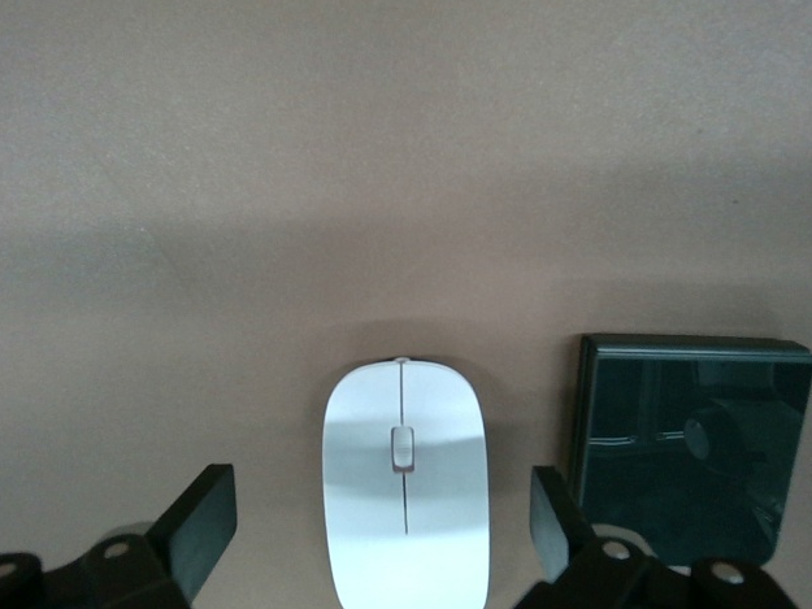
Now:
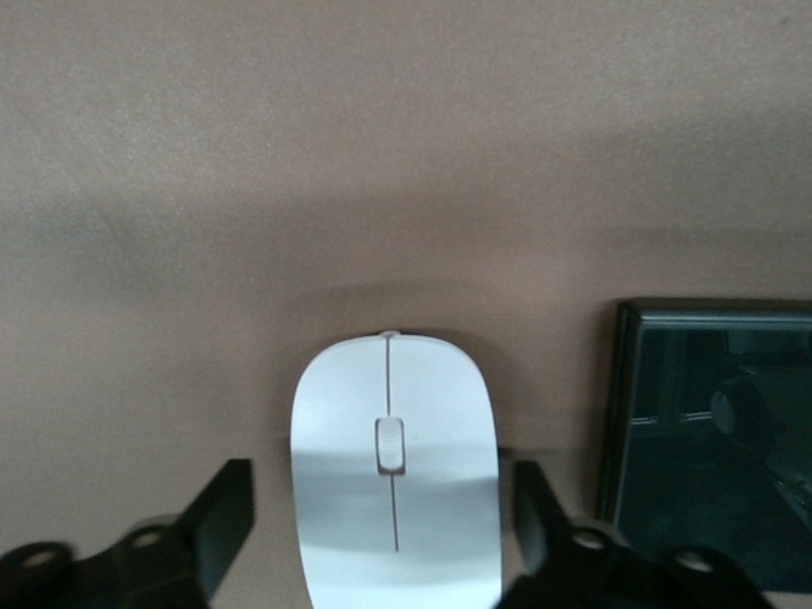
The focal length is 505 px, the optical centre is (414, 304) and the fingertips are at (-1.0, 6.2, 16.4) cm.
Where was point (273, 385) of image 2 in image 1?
[305, 399]
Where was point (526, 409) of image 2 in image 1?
[509, 422]
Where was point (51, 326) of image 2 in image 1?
[106, 337]
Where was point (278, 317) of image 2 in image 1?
[310, 345]
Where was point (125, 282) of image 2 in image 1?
[173, 303]
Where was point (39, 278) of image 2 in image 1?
[98, 294]
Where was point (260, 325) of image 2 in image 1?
[295, 351]
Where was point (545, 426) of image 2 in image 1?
[522, 437]
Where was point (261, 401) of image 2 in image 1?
[295, 413]
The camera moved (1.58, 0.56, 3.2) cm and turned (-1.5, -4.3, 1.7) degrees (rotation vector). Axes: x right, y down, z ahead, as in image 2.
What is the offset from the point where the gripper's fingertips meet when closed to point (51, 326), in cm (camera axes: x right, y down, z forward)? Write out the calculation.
In image 1: (106, 337)
Lens distortion: small
Without the rotation = (106, 337) rotated by (1.5, 4.3, -1.7) degrees = (157, 331)
Disparity in x = 157 - 51 = 106 px
Pixels from centre = 157 - 414 = -257 px
Depth = (focal length · move right - pixels from centre · move ahead) / disparity = (505 · 1.58 - (-257) · 3.2) / 106 = (797.9 - (-822.4)) / 106 = 1620.3 / 106 = 15.3 cm
Right of the camera = (x - centre x) · depth / focal length = (51 - 414) · 15.3 / 505 = -11.0 cm
Down from the camera = (y - centre y) · depth / focal length = (326 - 304) · 15.3 / 505 = 0.7 cm
Offset = (right, down, depth) - fingertips = (-11.0, 0.7, 15.3) - (-1.0, 6.2, 16.4) = (-10.0, -5.5, -1.1) cm
Would closing now pinch that exact spot? no
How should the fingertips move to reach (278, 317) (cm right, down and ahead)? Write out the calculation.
In image 1: (310, 345)
Lens distortion: small
Without the rotation = (310, 345) rotated by (1.5, 4.3, -1.7) degrees = (350, 334)
Disparity in x = 350 - 278 = 72 px
Pixels from centre = 350 - 414 = -64 px
Depth = (focal length · move right - pixels from centre · move ahead) / disparity = (505 · 1.58 - (-64) · 3.2) / 72 = (797.9 - (-204.8)) / 72 = 1002.7 / 72 = 13.9 cm
Right of the camera = (x - centre x) · depth / focal length = (278 - 414) · 13.9 / 505 = -3.7 cm
Down from the camera = (y - centre y) · depth / focal length = (317 - 304) · 13.9 / 505 = 0.4 cm
Offset = (right, down, depth) - fingertips = (-3.7, 0.4, 13.9) - (-1.0, 6.2, 16.4) = (-2.7, -5.8, -2.5) cm
Would closing now pinch that exact spot? no
